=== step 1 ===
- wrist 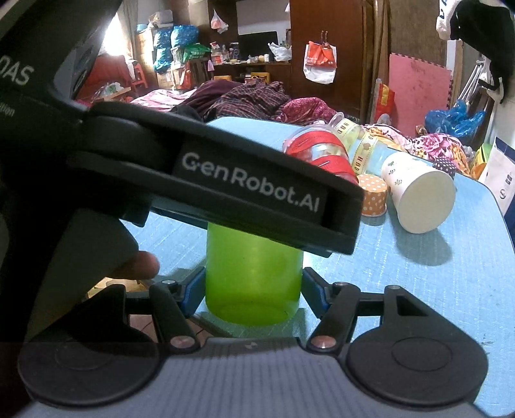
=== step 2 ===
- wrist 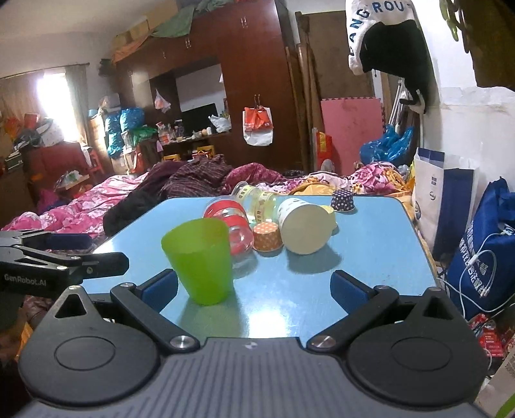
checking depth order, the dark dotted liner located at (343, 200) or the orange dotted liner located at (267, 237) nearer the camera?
Looks like the orange dotted liner.
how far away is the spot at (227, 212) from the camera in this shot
Depth: 0.33 m.
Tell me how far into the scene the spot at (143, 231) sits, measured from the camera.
That's 0.47 m.
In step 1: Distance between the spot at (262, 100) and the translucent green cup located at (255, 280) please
Approximately 1.30 m.
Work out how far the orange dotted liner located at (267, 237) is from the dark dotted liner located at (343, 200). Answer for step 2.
Roughly 0.17 m.
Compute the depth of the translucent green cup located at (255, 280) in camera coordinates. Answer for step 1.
Estimated at 0.11 m.
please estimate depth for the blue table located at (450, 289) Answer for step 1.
Maybe 0.15 m.
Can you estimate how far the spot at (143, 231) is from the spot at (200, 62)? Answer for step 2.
They're about 2.88 m apart.
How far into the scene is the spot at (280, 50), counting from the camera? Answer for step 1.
Its depth is about 2.24 m.
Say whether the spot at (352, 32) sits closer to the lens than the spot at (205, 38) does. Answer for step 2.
Yes.
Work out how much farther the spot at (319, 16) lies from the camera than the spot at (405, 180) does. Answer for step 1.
Something like 1.48 m.
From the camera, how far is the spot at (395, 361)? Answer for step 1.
That's 0.04 m.
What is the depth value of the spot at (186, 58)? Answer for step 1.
2.48 m from the camera.
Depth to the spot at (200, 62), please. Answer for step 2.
Depth: 2.53 m.
